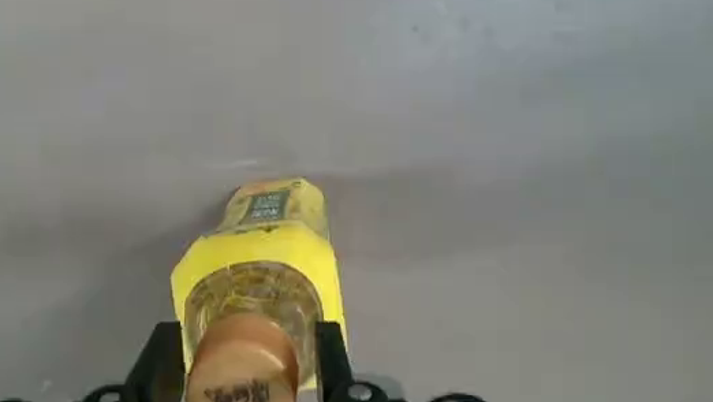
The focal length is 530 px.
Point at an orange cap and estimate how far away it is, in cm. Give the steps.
Pixel: (243, 379)
Edge pixels: (191, 373), (297, 385)
Apparent size = √((297 − 191)² + (385 − 373)²) = 107 px
Physical size ≈ 2.8 cm
Distance from the camera = focal length × physical size ÷ apparent size = 530 × 2.8 ÷ 107 = 13.9 cm
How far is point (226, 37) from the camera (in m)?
0.344
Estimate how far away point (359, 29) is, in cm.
33.9
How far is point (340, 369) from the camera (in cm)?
12.0
